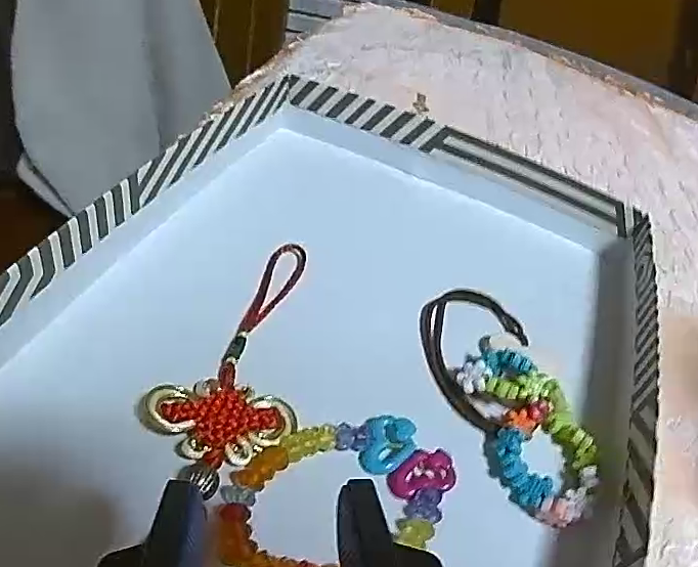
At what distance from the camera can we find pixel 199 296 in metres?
0.25

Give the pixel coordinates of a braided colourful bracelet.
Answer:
(539, 449)

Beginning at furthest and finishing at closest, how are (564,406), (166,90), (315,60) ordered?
(166,90) → (315,60) → (564,406)

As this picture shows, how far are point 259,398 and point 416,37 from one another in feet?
1.60

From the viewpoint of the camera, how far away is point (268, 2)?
1.16m

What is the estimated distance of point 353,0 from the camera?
1.16 metres

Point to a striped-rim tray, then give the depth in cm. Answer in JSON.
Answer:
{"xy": [28, 275], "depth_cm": 20.3}

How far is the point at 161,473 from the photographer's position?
0.615 ft

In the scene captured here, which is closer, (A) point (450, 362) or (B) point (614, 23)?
(A) point (450, 362)

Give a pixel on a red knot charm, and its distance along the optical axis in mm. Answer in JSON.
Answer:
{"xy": [224, 419], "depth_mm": 209}

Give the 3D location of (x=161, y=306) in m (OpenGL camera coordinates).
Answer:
(-0.075, -0.009, -0.244)

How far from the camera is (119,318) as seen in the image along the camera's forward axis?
0.768 ft

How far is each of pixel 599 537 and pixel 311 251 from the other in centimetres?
17.5

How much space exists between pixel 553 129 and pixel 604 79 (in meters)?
0.23

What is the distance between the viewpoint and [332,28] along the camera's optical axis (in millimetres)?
573

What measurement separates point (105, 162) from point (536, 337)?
2.290 feet

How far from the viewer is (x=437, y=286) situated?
0.29m

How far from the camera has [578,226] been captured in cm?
34.1

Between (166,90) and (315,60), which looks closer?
(315,60)

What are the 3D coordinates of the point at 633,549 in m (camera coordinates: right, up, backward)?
(0.091, -0.080, -0.170)
